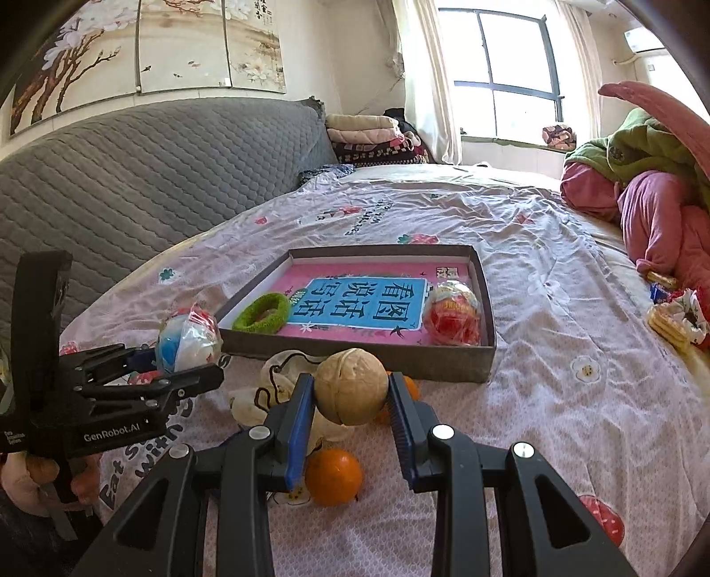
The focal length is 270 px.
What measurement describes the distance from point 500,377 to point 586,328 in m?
0.151

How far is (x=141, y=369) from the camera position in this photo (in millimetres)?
170

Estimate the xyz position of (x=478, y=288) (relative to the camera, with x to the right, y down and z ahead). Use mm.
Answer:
(149, -26, 298)

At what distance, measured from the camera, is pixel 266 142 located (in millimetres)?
1112

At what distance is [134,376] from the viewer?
0.864ft

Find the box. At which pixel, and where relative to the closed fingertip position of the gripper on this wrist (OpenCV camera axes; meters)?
(355,303), offset (0.002, -0.045, 0.199)

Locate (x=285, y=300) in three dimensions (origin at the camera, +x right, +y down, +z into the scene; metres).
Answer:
(-0.081, -0.012, 0.323)

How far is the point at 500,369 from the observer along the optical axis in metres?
0.210

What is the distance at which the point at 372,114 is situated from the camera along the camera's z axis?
7.355 ft

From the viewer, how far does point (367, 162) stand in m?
1.783

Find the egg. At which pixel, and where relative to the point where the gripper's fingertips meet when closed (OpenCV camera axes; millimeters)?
(189,340), offset (-112, -16, 32)

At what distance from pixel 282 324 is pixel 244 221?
581mm

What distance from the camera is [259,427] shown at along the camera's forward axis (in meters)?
0.076

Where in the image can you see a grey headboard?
(133, 178)

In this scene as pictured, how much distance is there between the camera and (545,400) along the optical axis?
6.77 inches

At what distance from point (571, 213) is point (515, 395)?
71.6 centimetres

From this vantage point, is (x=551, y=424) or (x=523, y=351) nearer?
(x=551, y=424)

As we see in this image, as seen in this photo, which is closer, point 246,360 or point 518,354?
point 518,354

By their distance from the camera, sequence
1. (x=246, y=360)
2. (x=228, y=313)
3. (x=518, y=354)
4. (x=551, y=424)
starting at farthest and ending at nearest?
(x=228, y=313) → (x=246, y=360) → (x=518, y=354) → (x=551, y=424)

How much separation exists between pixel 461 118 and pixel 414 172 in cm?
217.4

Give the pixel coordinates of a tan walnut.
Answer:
[351, 386]
